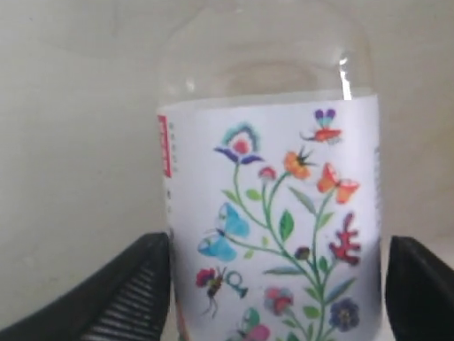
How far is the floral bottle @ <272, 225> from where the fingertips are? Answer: around 1.7 cm
